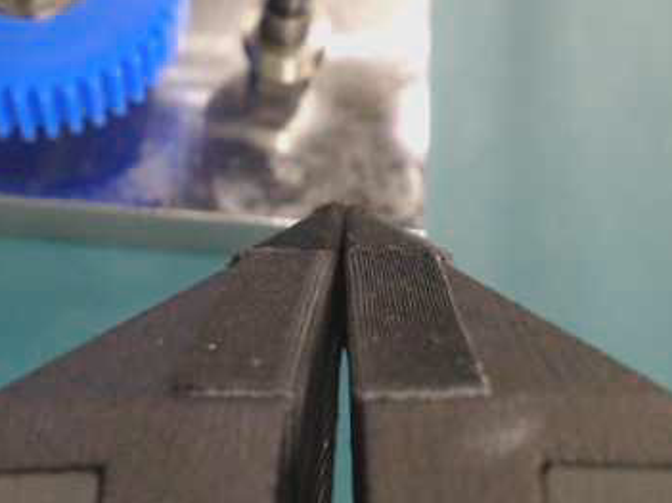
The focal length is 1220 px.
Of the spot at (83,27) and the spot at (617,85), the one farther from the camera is the spot at (617,85).
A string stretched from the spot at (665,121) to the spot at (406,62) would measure 8.9 centimeters.
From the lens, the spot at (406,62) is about 36.5 centimeters away.
